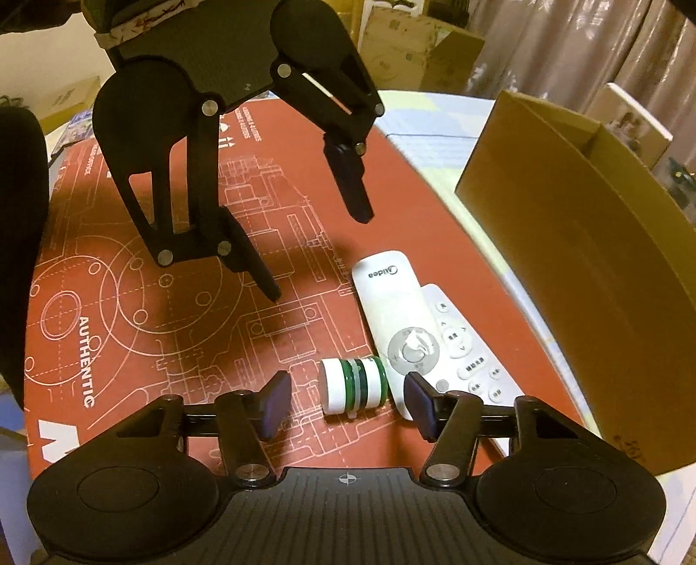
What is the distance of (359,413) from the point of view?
174 mm

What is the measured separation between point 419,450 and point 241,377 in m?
0.11

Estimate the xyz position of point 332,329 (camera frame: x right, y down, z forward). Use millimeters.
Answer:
(-9, 18, 200)

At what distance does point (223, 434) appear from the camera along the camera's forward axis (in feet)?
0.23

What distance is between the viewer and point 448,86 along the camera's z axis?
3.259ft

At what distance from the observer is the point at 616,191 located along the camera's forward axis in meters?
0.15

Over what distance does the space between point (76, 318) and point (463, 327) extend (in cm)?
26.2

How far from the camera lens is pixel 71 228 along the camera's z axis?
0.20 m

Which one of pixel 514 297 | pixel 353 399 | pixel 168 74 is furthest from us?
pixel 514 297

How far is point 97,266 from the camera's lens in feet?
0.61

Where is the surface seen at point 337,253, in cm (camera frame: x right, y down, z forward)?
(-0.7, -3.4, 23.4)

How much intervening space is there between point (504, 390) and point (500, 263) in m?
0.13

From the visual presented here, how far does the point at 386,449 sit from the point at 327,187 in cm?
21.4

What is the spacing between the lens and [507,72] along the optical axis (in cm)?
119.1

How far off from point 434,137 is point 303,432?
0.37m

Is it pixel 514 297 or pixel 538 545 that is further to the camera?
pixel 514 297

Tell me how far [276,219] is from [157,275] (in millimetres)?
99

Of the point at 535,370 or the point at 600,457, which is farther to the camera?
the point at 535,370

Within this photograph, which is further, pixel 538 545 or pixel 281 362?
pixel 281 362

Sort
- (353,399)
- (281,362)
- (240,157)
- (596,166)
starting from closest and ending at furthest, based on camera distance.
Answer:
1. (353,399)
2. (281,362)
3. (240,157)
4. (596,166)

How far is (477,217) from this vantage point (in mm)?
284

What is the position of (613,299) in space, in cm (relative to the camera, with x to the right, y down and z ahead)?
(18.3, -0.1, 16.8)

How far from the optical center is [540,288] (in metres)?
0.23
